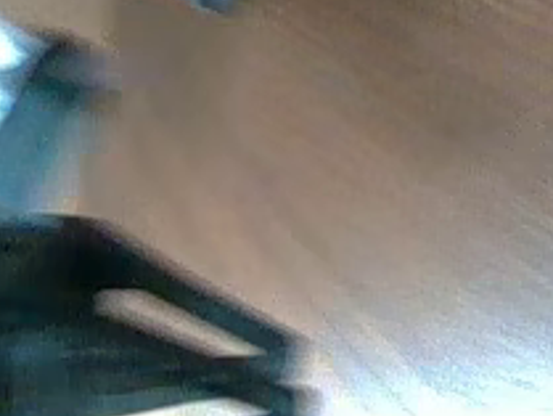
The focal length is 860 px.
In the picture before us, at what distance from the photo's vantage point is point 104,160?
792 mm

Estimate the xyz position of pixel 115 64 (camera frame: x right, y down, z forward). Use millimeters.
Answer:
(-150, -132, 782)

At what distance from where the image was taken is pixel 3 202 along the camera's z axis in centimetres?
21.1

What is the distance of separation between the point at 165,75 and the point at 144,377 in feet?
1.471

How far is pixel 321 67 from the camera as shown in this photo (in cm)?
42.7

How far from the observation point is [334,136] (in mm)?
411

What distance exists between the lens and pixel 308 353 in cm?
42.0

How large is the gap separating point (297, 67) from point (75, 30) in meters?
0.431

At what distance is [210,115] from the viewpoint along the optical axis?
0.556 metres

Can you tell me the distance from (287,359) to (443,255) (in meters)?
0.086

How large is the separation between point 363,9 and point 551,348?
0.186 meters

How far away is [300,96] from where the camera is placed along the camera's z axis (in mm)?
445

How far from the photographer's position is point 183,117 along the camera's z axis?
23.78 inches

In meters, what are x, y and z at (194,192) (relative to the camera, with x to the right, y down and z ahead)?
(-0.056, -0.011, 0.576)

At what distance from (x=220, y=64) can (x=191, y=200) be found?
0.304ft

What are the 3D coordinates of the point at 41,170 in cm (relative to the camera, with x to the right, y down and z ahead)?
(-5.9, -0.9, 21.1)

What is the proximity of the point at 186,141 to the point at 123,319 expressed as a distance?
0.378m

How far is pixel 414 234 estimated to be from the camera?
1.142ft
